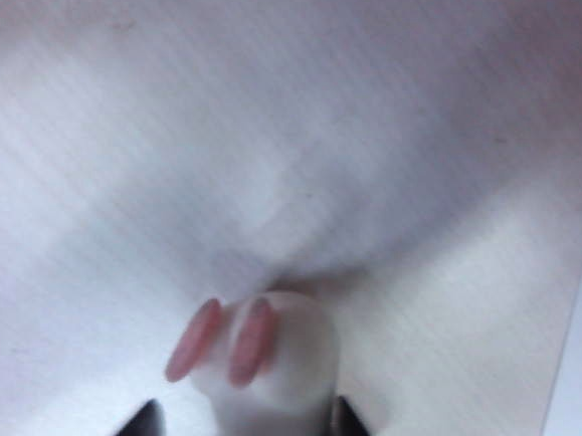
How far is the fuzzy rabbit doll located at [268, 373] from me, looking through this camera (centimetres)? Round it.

roughly 9 cm

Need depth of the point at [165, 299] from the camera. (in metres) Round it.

roughly 0.12 m

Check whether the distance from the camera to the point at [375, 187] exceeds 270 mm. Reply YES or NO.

NO

